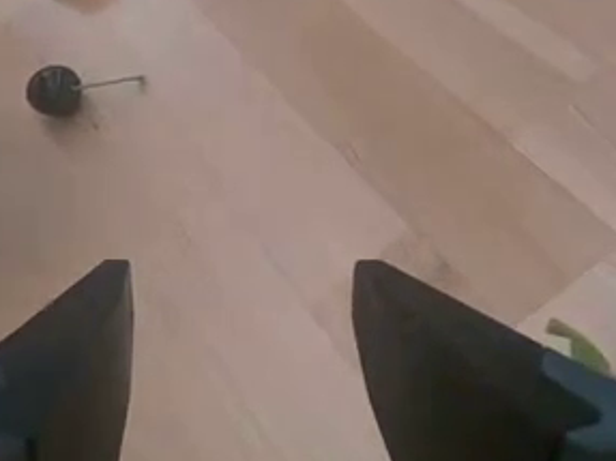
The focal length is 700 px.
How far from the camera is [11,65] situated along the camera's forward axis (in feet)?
1.14

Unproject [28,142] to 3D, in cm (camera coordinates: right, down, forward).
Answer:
(-13.5, -4.2, 31.9)

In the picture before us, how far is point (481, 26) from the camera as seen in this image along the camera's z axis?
0.30 meters

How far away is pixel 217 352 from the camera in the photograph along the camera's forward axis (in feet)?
0.84

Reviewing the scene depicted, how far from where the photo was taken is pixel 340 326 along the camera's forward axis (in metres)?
0.25

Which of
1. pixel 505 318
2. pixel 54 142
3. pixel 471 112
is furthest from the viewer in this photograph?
pixel 54 142

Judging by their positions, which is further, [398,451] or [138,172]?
[138,172]

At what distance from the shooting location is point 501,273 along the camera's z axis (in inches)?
9.86

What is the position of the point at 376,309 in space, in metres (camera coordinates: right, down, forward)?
(0.009, 0.011, 0.100)

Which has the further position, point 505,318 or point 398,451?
point 505,318

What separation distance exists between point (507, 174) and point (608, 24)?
0.250ft

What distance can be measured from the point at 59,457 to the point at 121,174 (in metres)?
0.25

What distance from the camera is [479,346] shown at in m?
0.08

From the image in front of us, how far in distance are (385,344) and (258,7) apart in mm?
262

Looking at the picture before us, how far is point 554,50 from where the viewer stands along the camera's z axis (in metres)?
0.28

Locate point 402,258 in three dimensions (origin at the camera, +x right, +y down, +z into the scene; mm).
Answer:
(32, 10, 260)

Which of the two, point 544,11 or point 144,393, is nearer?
point 144,393

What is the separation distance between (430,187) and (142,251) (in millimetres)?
116

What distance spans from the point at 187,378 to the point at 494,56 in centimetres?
17.4

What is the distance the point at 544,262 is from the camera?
25.0 centimetres

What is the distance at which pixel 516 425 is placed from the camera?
7.0 centimetres

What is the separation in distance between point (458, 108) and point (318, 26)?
0.08m

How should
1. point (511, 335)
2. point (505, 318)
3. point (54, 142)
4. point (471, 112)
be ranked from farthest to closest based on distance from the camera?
point (54, 142) > point (471, 112) > point (505, 318) > point (511, 335)
